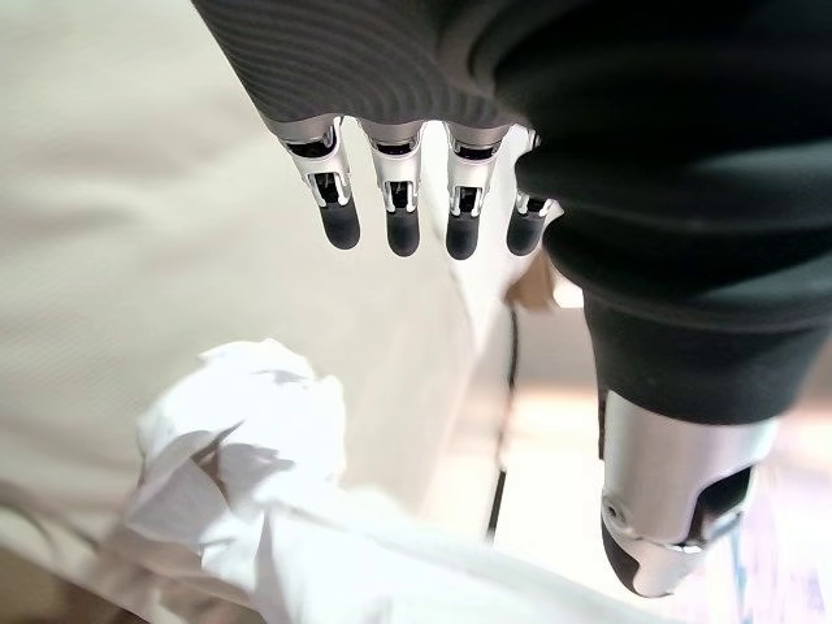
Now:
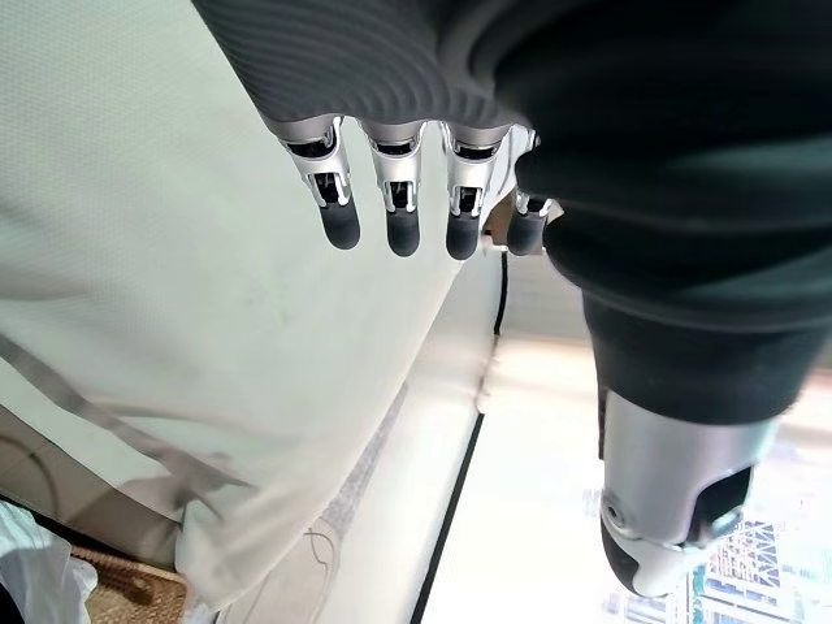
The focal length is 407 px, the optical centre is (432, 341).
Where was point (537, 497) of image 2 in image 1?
[568, 556]
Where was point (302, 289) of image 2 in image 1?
[351, 427]
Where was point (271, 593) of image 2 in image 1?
out of view
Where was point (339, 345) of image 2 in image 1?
[382, 464]
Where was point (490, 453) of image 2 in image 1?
[515, 510]
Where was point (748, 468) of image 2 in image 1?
on the gripper
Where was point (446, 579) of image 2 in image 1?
out of view
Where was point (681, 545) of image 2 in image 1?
on the gripper
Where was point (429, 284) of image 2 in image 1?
[454, 383]
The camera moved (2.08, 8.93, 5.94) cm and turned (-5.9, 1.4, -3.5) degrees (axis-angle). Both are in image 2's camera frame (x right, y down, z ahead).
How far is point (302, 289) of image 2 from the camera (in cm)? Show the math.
In image 1: (351, 427)
Lens distortion: small
With the camera's turn undone = (351, 427) rotated by (5.9, -1.4, 3.5) degrees = (338, 379)
Disparity in y = 379 - 289 = 90 px
Pixels from centre = 379 - 341 = 38 px
Depth = (focal length * move down - pixels from centre * move ahead) / disparity = (407 * 8.93 - 38 * 5.94) / 90 = (3634.51 - 225.72) / 90 = 3408.79 / 90 = 37.9 cm
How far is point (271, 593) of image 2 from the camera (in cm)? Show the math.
In image 1: out of view, so can't triangulate
Estimated depth ~ 104.7 cm
